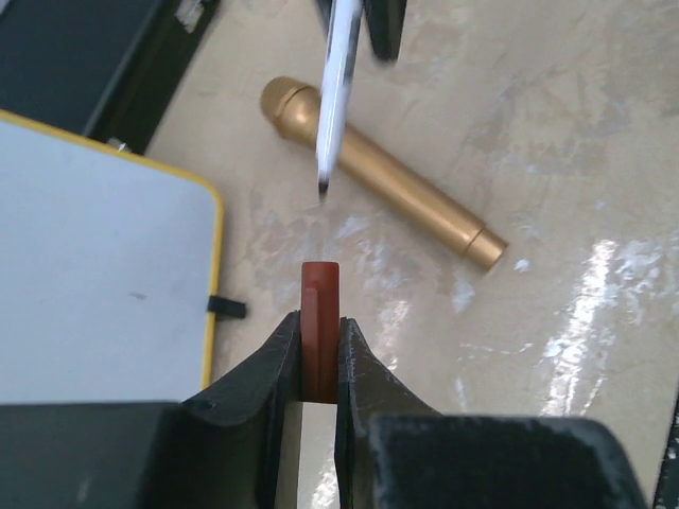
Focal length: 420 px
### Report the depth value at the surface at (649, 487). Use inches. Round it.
Roughly 9 in from the viewpoint.

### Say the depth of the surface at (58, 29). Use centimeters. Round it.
That's 40 cm.

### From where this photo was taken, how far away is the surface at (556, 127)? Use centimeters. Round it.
The depth is 32 cm.

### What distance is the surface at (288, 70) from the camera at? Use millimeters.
Approximately 398 mm.

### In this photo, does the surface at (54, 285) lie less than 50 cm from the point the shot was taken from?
Yes

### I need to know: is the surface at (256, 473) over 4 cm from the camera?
Yes

